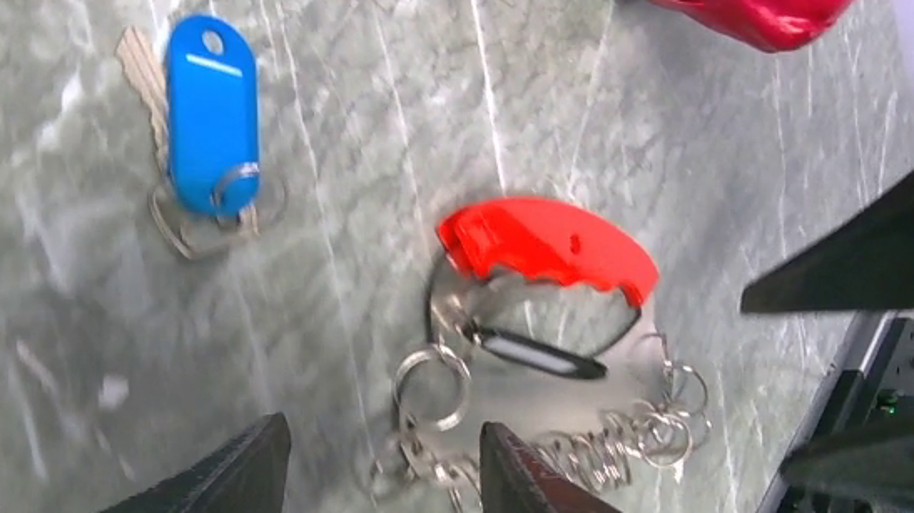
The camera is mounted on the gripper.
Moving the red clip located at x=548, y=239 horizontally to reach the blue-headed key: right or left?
Left.
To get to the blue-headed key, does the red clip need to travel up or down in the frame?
Up.
